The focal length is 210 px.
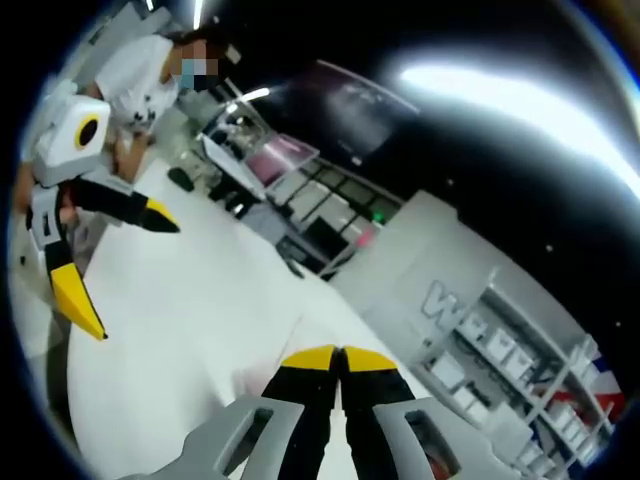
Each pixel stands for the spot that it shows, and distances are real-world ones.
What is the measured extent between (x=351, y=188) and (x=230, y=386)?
457.8 centimetres

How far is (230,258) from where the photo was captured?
0.433 metres

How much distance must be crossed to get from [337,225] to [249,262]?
3.784 m

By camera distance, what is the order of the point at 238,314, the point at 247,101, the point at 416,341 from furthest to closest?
1. the point at 247,101
2. the point at 416,341
3. the point at 238,314

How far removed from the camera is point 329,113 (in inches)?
26.98

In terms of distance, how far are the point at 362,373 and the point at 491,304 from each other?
278.2 centimetres

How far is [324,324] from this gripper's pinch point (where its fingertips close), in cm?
51.6

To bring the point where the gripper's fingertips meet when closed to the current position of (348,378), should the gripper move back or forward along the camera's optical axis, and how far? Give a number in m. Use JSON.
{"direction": "back", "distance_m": 0.053}

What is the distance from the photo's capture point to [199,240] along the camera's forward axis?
1.181ft

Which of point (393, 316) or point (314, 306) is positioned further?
point (393, 316)

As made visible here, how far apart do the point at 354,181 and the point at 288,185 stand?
1696 mm

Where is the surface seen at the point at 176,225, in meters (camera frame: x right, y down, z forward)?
(-0.161, -0.024, 0.174)

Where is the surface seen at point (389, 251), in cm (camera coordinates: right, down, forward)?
(80.8, 4.0, 296.6)

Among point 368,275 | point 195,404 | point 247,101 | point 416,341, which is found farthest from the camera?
point 247,101

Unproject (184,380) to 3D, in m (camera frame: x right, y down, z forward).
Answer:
(-0.136, 0.121, 0.130)

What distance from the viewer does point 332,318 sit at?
0.728m

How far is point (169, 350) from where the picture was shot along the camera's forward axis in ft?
0.464

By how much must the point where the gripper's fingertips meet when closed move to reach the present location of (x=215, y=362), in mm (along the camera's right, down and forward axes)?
(-141, 71, 56)

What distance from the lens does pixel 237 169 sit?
25.88 inches

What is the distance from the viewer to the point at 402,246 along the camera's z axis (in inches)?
115.25

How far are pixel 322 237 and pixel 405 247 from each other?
1255mm

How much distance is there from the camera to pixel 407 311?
8.593 feet

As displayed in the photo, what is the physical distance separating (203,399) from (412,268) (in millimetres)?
2957

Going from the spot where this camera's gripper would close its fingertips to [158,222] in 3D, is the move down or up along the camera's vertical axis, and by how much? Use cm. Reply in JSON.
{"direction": "up", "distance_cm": 8.2}

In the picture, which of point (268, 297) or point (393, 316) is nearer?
point (268, 297)

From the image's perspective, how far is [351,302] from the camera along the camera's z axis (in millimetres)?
2874

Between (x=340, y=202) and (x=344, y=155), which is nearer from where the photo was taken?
(x=344, y=155)
